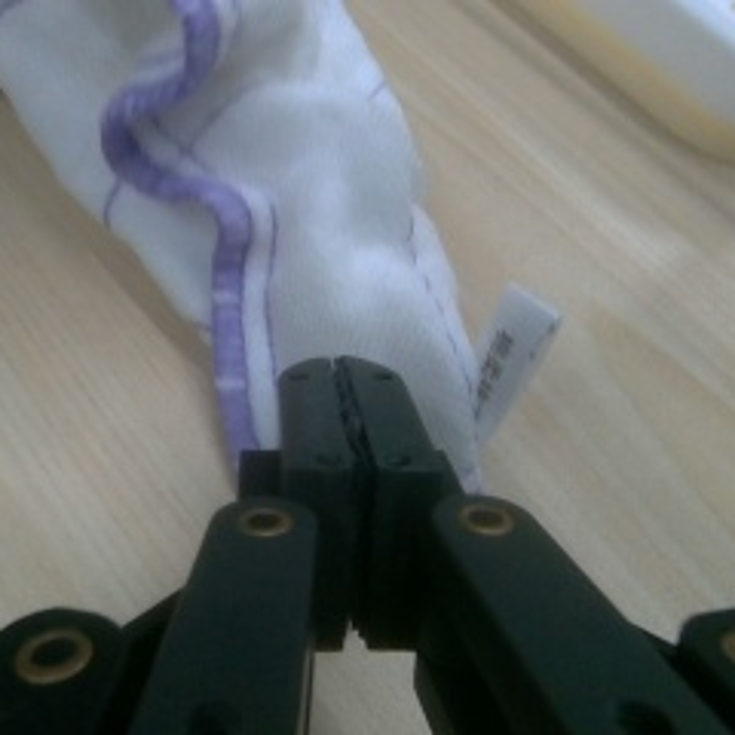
The maximum extent of the small white label is roughly 0.020 m.
The camera depth at the small white label is 0.095 m.
